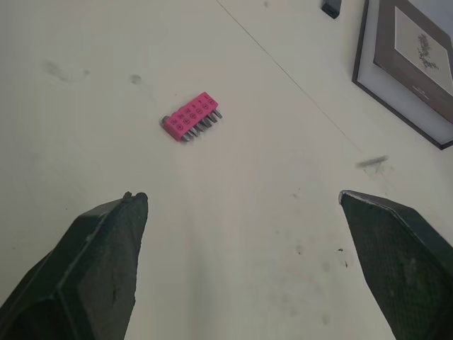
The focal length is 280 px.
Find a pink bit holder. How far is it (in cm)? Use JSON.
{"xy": [195, 117], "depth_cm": 20.6}
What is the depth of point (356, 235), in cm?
9.2
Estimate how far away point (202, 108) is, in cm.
21.1
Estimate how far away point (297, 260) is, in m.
0.202
